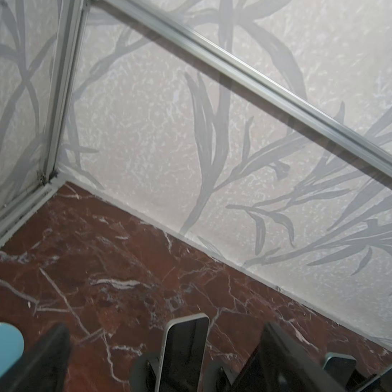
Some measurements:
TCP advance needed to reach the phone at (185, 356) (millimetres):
139
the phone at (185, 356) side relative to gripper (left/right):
right
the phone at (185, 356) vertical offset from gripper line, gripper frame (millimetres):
down by 235
